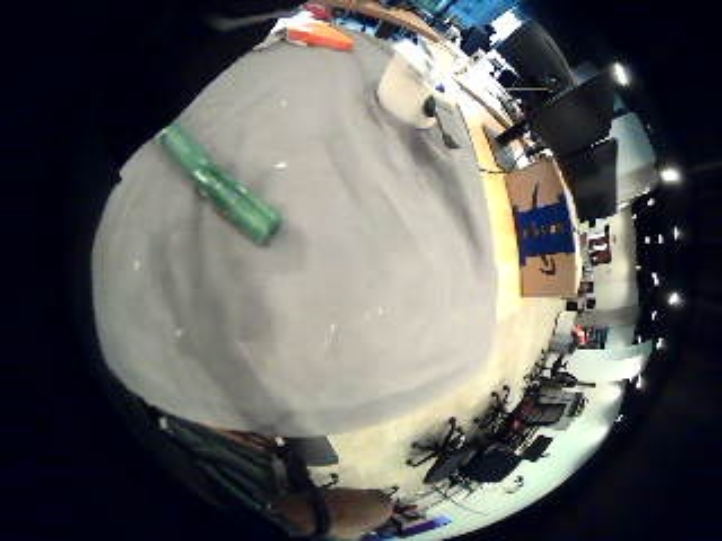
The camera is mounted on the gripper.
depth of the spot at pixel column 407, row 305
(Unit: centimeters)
20.6
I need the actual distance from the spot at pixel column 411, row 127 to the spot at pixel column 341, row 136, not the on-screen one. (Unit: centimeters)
14.1
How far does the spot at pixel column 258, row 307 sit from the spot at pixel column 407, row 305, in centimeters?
16.4
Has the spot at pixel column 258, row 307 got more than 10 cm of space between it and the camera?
Yes.
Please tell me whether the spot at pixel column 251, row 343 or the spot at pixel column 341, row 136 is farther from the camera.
spot at pixel column 341, row 136
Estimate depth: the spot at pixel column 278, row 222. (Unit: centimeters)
15.2
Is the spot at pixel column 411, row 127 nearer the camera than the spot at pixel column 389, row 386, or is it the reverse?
spot at pixel column 389, row 386
